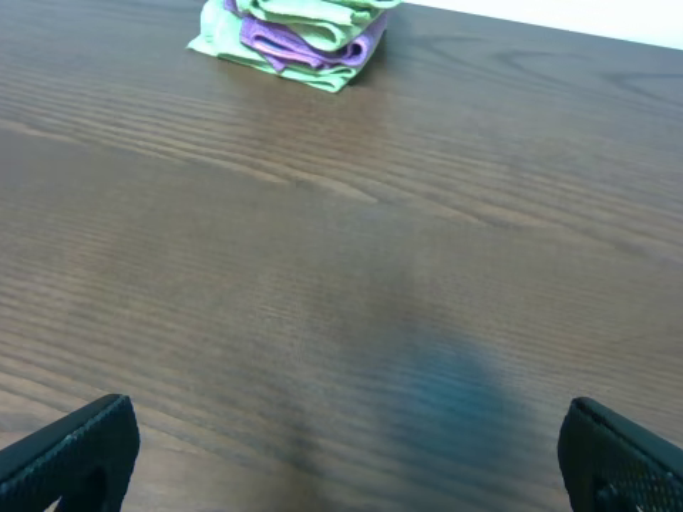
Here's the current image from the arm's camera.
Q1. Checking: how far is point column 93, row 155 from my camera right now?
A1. Estimated at 324 millimetres.

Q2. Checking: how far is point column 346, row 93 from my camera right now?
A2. Estimated at 401 millimetres.

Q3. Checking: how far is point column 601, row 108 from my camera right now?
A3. Estimated at 418 millimetres.

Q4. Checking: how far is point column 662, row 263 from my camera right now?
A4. Estimated at 298 millimetres.

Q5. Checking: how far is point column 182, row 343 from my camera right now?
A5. Estimated at 237 millimetres.

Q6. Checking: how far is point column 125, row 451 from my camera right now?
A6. Estimated at 92 millimetres.

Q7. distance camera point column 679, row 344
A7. Around 258 millimetres.

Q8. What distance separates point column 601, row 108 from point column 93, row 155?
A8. That's roughly 427 millimetres.

